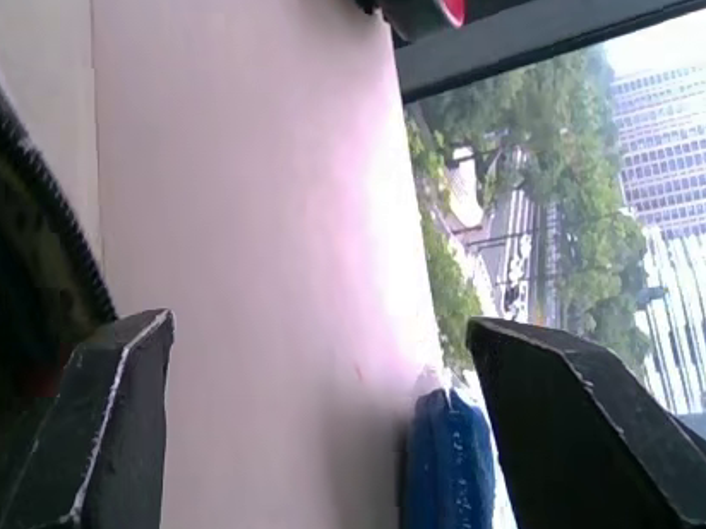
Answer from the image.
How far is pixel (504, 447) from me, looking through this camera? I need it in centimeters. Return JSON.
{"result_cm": 9.8}
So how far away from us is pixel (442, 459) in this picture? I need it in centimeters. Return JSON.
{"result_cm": 37.0}
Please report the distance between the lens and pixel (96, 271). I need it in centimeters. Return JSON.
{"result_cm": 12.2}
